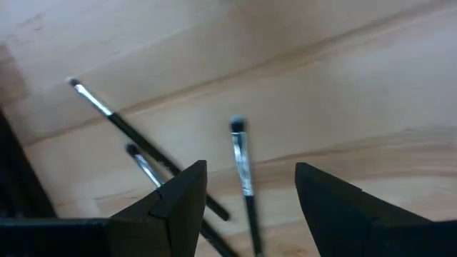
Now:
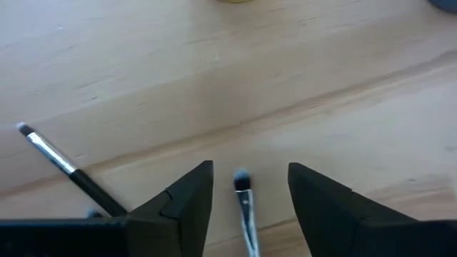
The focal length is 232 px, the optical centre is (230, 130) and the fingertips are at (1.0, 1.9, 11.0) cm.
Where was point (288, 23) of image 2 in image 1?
out of view
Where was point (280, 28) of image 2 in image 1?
out of view
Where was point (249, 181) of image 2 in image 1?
[244, 125]
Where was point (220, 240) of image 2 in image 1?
[219, 170]
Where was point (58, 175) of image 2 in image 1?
[99, 116]
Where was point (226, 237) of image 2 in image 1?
[225, 167]
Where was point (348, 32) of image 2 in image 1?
out of view
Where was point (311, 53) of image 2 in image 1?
out of view
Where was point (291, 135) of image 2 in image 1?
[286, 84]
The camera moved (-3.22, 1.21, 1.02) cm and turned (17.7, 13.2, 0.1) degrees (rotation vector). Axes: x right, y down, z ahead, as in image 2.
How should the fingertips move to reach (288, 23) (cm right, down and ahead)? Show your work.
In image 1: out of view, so can't triangulate
Estimated depth ≈ 12.4 cm
Right of the camera = (x - centre x) * depth / focal length = (288 - 230) * 12.4 / 232 = 3.1 cm
Down from the camera = (y - centre y) * depth / focal length = (23 - 130) * 12.4 / 232 = -5.7 cm
From the fingertips = (right, down, depth) - fingertips = (3.1, -5.7, 12.4) - (1.0, 1.9, 11.0) = (2.1, -7.6, 1.4) cm
Between the fingers? no
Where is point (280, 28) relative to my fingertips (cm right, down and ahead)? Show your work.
In image 1: out of view, so can't triangulate
Estimated depth ≈ 12.4 cm
Right of the camera = (x - centre x) * depth / focal length = (280 - 230) * 12.4 / 232 = 2.7 cm
Down from the camera = (y - centre y) * depth / focal length = (28 - 130) * 12.4 / 232 = -5.5 cm
From the fingertips = (right, down, depth) - fingertips = (2.7, -5.5, 12.4) - (1.0, 1.9, 11.0) = (1.7, -7.4, 1.4) cm
Between the fingers? no
